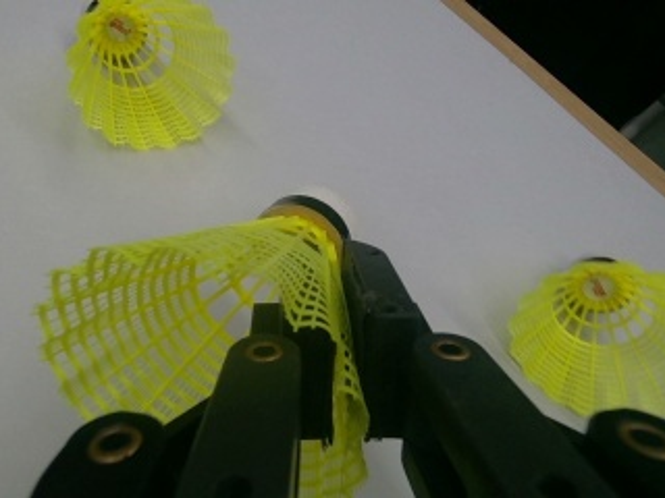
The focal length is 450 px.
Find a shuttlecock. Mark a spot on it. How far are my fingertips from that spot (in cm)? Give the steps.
Where the fingertips would meet: pixel (325, 275), depth ~ 11.2 cm
Shuttlecock: pixel (152, 65), depth ~ 20.5 cm
Ahead = object depth - fingertip depth = 20.5 - 11.2 = 9.3 cm
Right of the fingertips ~ -7.1 cm
Down from the fingertips ~ -9.0 cm
Total distance = sqrt(ahead**2 + right**2 + down**2) = sqrt(9.3**2 + (-7.1)**2 + (-9.0)**2) = 14.8 cm
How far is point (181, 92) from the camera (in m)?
0.201
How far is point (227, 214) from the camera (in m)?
0.186
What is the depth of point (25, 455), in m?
0.119
